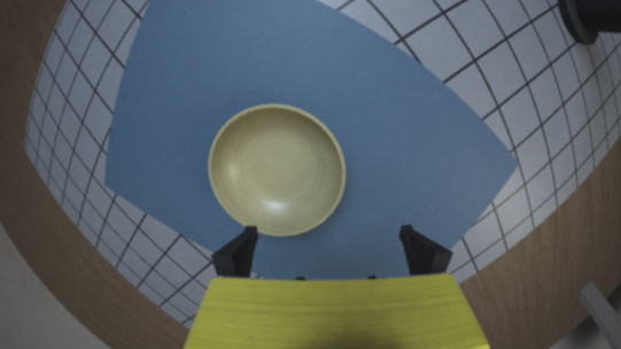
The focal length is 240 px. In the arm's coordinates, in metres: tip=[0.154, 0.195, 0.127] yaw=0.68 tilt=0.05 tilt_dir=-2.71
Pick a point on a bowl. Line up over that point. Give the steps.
Bowl: pixel (277, 169)
Where the gripper would land: (329, 183)
Offset right in the picture: about -0.054 m
Offset up in the picture: about 0.011 m
Picture right, in the arm's axes = (cos(yaw), sin(yaw)) = (cos(0.68), sin(0.68)) = (0.778, 0.629)
Picture up, in the arm's axes = (-sin(yaw), cos(yaw)) = (-0.629, 0.778)
Move = offset right * picture right + offset up * picture up = -0.054 * (0.778, 0.629) + 0.011 * (-0.629, 0.778) = (-0.049, -0.025) m
New position = tip + move = (0.154, 0.195) + (-0.049, -0.025) = (0.105, 0.170) m
Distance to move = sqrt((-0.049)^2 + (-0.025)^2) = 0.055 m
Lined up before moving (within 0.02 m)? 0.055 >= 0.02, so no
